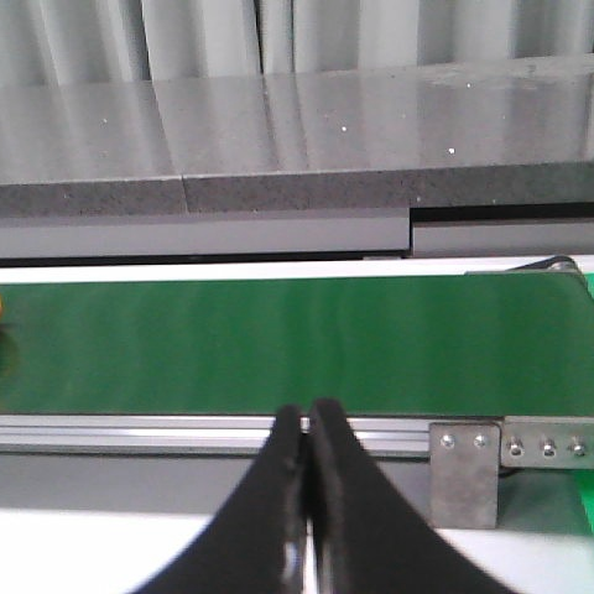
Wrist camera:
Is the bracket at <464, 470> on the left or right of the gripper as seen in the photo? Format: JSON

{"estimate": "right"}

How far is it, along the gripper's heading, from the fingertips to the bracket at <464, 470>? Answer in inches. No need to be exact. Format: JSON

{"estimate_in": 6}

